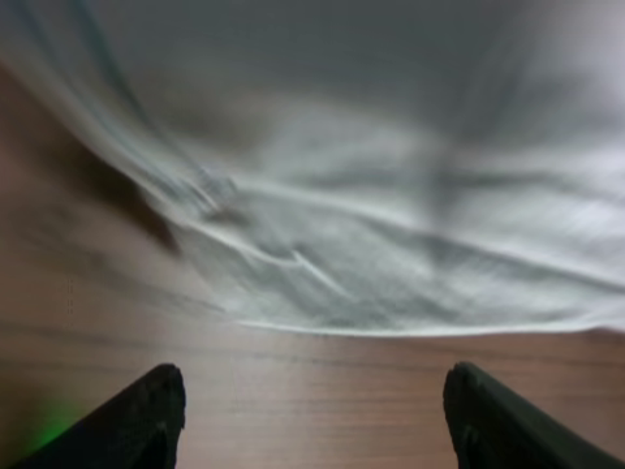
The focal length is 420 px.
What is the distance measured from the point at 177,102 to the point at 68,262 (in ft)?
0.174

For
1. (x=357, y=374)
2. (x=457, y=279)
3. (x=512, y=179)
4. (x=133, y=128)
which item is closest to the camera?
(x=133, y=128)

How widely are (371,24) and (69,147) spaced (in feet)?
0.224

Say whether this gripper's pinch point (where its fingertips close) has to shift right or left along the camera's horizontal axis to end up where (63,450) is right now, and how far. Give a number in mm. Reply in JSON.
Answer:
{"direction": "left", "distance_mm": 34}

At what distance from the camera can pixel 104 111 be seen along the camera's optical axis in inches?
3.42

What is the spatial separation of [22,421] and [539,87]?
0.610 ft

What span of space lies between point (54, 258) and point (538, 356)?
0.560ft

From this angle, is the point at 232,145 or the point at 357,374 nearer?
the point at 232,145

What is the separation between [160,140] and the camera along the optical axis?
0.092 meters

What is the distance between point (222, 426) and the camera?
0.162 metres

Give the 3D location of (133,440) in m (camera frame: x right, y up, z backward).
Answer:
(-0.030, -0.035, -0.071)

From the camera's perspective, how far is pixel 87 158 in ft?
0.304

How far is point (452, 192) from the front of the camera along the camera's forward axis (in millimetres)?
111

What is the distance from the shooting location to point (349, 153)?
0.100m

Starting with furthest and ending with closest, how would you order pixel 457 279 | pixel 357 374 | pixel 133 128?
pixel 357 374 > pixel 457 279 > pixel 133 128

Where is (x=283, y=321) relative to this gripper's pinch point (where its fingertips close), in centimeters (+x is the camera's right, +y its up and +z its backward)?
(-0.9, 0.7, -3.7)

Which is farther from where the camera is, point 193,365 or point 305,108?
point 193,365

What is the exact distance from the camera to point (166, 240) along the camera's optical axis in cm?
10.8

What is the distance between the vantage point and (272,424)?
0.546 feet

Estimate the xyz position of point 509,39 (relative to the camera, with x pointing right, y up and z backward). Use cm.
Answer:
(4.2, 4.1, -8.8)

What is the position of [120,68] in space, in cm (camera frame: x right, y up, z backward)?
(-3.8, 3.2, -8.2)

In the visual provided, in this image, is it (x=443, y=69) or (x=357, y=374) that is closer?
(x=443, y=69)

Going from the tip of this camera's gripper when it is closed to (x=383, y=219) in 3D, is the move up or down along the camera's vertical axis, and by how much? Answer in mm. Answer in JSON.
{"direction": "up", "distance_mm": 38}

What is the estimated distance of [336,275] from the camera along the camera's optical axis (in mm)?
123

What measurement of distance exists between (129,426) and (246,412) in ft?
0.318

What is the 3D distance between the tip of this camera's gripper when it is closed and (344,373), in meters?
0.061

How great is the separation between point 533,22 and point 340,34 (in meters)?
0.041
